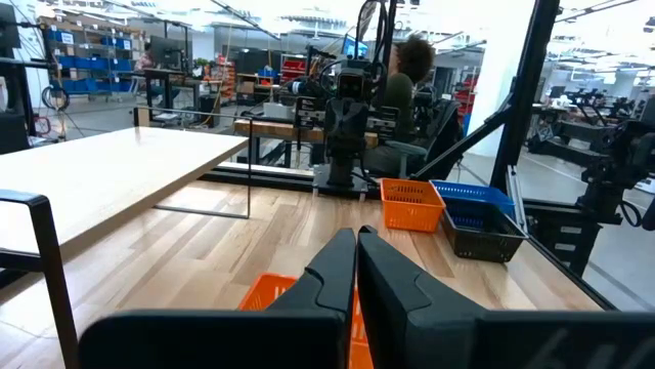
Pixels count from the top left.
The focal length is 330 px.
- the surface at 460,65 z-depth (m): 3.955
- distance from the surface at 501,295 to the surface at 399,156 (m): 0.380
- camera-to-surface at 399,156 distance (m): 0.749
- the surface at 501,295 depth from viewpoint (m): 0.447
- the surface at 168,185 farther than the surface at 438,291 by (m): 0.254
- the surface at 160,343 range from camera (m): 0.034
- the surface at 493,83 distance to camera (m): 3.758
